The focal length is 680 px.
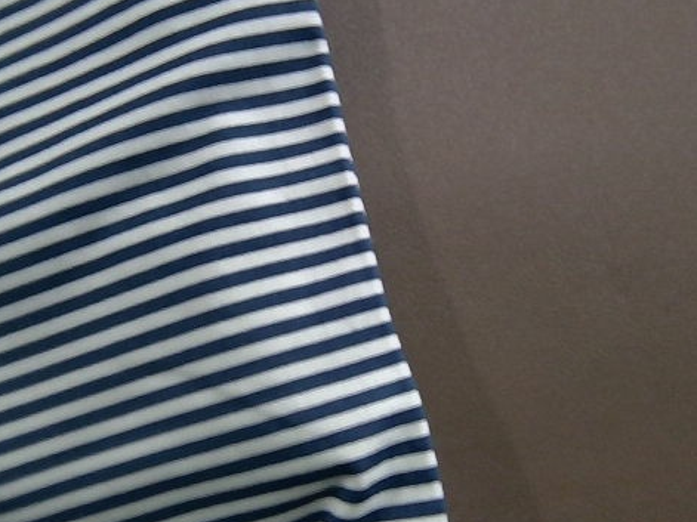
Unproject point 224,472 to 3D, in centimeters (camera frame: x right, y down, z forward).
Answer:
(-2.7, 4.6, 14.5)

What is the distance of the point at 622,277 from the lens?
0.525 ft

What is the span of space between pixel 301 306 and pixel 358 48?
0.213 feet

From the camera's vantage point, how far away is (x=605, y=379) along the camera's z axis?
158mm

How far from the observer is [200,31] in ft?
0.519

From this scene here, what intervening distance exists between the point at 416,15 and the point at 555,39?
0.033 m

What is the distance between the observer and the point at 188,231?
15.2cm

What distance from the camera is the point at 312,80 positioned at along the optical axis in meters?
0.159

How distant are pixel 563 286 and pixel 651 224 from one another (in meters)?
0.025

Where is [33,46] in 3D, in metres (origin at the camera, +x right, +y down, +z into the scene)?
(-0.076, -0.052, 0.164)

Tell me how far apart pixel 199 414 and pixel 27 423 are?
0.128 feet

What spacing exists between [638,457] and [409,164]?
8.5 centimetres

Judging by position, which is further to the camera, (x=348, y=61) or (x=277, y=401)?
(x=348, y=61)

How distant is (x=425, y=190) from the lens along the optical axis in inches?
6.43

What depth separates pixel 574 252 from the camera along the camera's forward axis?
0.528ft

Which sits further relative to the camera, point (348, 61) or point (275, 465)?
point (348, 61)

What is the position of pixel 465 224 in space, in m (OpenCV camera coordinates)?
(0.027, -0.009, 0.162)

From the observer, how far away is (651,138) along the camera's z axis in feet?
0.533

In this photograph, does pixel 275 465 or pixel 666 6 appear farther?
pixel 666 6

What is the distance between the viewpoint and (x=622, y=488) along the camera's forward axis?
15.6 centimetres
